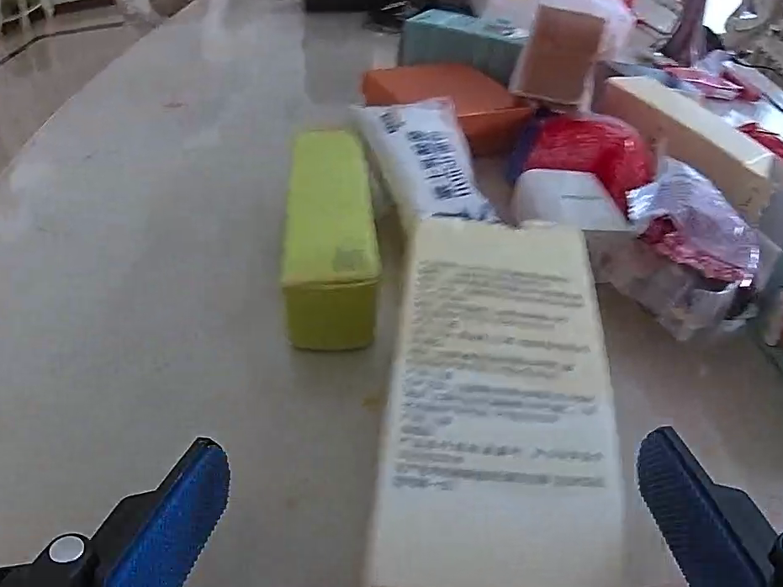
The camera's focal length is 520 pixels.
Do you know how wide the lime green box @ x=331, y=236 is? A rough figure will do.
29 millimetres.
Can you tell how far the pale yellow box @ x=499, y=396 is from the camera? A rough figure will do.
99 millimetres.
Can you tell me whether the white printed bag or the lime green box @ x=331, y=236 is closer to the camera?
The lime green box.
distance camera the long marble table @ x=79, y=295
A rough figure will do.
165 millimetres.
